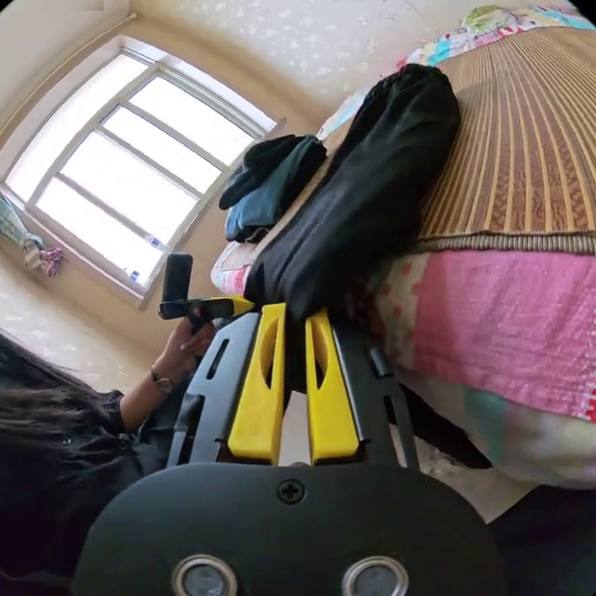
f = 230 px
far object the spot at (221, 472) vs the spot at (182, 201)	the spot at (182, 201)
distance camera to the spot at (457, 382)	11 cm
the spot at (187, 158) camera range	159 cm
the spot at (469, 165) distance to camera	15 cm
